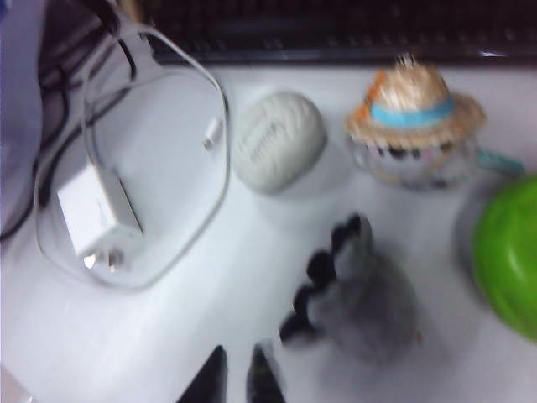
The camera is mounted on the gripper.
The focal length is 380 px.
Query: what's the in-plane offset to the straw hat at (409, 111) from the tool tip's line
Roughly is fine.
Result: For the TCP to aim directly at the straw hat at (409, 111), the required in-plane correction is 8 cm right and 2 cm up.
Query: how much further does the gripper need to advance to be level with the straw hat at (409, 111)
Roughly is fine.
Result: The remaining forward travel before the fingers are even with the straw hat at (409, 111) is 13 cm.
